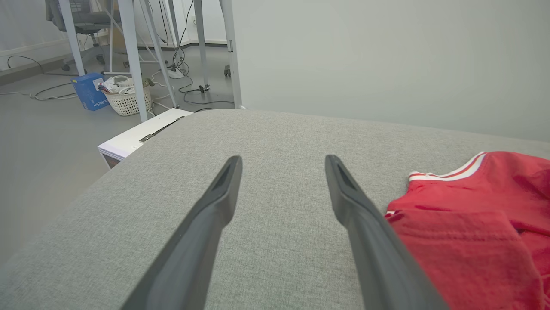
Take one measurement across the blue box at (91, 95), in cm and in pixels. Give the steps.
Real size ≈ 21.1 cm
Endpoints: (86, 74), (95, 110)
Size in pixels = √((95 − 86)² + (110 − 74)²) = 37 px
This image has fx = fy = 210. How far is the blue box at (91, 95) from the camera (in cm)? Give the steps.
Depth = focal length × real size / size in pixels = 210 × 21.1 / 37 = 119.8 cm
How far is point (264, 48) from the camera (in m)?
0.601
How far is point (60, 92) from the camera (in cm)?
155.6
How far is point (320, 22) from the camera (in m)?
0.523
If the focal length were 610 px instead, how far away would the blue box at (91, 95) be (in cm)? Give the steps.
Depth = focal length × real size / size in pixels = 610 × 21.1 / 37 = 347.9 cm
